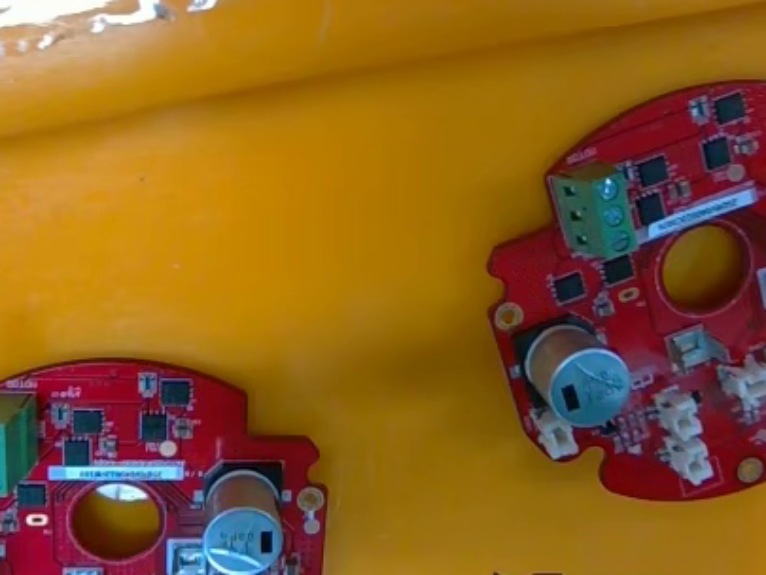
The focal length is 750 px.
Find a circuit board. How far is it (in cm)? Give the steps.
Location: (725, 396)
Edges: (644, 104), (644, 498)
Size in the image = 498 − 104 = 394 px
Real size ≈ 8.6 cm
Distance from the camera = focal length × real size / size in the image = 750 × 8.6 / 394 = 16.4 cm
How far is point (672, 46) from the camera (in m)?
0.141
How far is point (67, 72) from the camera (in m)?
0.070
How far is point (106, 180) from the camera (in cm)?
13.9
